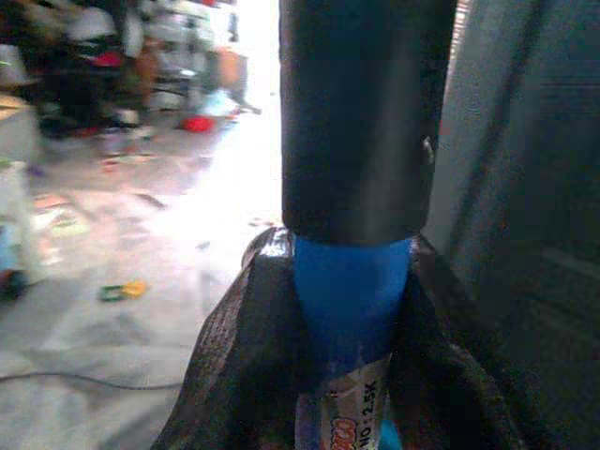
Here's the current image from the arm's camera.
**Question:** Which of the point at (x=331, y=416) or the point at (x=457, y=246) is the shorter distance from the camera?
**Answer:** the point at (x=331, y=416)

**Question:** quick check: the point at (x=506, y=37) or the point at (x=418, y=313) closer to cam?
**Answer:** the point at (x=418, y=313)

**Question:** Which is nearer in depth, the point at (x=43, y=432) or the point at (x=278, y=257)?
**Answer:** the point at (x=278, y=257)

